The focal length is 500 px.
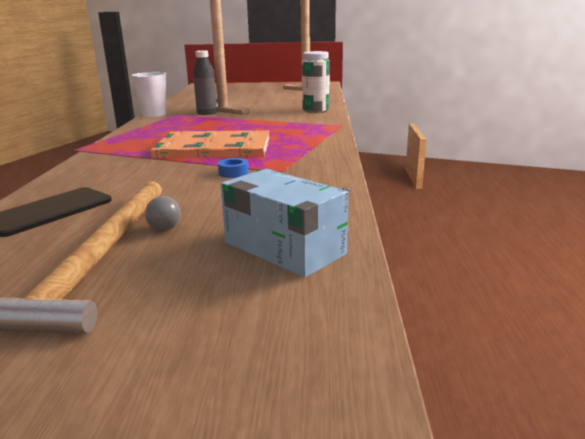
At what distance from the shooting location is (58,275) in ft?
1.519

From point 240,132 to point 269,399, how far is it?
0.731 meters

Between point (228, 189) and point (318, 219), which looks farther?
point (228, 189)

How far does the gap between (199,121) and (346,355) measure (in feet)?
2.998

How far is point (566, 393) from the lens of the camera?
154.0 centimetres

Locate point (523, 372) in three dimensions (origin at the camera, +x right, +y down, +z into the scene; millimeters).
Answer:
(759, 502, 1632)

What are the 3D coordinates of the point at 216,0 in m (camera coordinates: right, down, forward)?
(-0.184, -0.527, 1.195)

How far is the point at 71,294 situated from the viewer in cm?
47.9

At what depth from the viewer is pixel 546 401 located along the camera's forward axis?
151.1 centimetres

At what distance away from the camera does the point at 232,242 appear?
56.5 centimetres

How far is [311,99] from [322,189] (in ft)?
2.523

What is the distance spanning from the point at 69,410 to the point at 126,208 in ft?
1.026

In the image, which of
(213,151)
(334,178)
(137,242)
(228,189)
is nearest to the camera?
(228,189)

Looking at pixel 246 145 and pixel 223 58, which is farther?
pixel 223 58

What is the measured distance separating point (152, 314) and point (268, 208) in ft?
0.499

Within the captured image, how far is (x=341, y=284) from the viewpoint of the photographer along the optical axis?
19.14 inches

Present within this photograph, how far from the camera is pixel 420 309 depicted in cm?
197.5

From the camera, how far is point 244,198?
0.526m

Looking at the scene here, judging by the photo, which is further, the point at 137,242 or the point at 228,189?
the point at 137,242

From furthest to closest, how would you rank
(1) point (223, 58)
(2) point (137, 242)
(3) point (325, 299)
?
(1) point (223, 58) → (2) point (137, 242) → (3) point (325, 299)

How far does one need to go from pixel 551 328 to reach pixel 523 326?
0.097 metres

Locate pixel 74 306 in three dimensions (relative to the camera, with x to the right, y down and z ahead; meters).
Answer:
(-0.181, 0.072, 0.412)

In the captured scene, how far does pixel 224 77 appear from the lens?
1.269 meters
